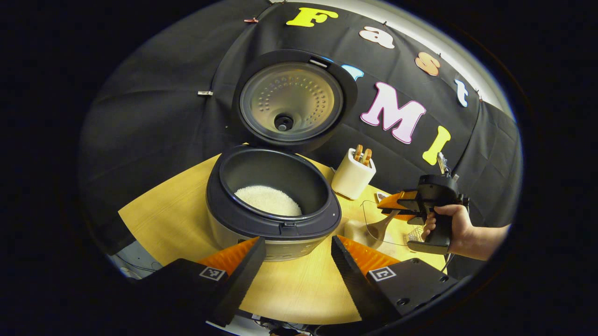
Point (276, 153) appears at a camera distance of 33 centimeters.
Comparing how far point (394, 83) and point (218, 259) are from the camera, the farther is point (394, 83).
Seen from the camera, point (233, 69) lies at a depth of 63 centimeters.
Of point (238, 255) and point (277, 95), the one sitting further away is point (277, 95).
From point (218, 259) to point (276, 153) it is 28 centimeters.
